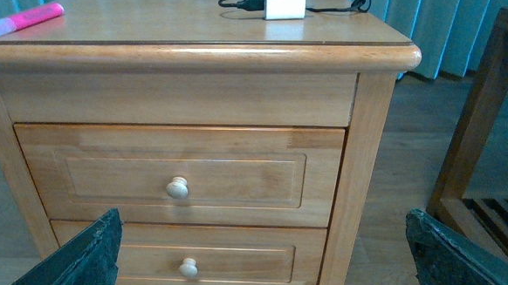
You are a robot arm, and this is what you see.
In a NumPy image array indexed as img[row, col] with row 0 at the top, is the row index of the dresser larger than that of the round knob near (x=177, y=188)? no
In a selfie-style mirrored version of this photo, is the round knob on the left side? no
